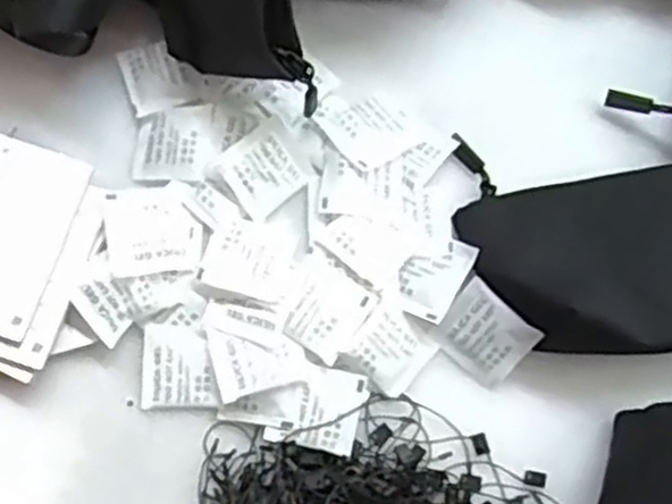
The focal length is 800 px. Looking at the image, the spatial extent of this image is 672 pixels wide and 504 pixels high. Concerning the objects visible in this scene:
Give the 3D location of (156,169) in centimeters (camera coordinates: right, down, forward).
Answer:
(-9.2, -4.2, 40.9)

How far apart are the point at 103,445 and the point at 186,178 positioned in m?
0.14

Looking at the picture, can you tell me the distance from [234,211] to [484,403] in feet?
0.52

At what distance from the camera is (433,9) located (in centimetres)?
45.7

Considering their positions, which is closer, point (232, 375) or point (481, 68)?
point (232, 375)

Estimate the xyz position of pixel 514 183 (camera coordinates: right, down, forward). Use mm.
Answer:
(94, -36, 425)

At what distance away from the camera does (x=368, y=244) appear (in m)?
0.40

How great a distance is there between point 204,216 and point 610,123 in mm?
226

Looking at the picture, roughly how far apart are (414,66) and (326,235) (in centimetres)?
11.5

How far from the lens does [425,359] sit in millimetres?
404

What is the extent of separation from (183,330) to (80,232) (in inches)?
2.71

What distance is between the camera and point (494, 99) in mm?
447

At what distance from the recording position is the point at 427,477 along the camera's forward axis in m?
0.39

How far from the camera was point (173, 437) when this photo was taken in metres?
0.39

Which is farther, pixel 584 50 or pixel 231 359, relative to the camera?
pixel 584 50

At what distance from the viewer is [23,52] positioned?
16.56 inches

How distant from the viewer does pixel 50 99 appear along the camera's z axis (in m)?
0.42

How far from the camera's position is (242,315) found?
1.276 feet

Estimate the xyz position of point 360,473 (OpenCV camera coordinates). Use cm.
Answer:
(1.1, 10.4, 37.9)

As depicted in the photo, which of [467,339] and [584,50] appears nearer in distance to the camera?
[467,339]

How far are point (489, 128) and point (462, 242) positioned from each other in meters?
0.07
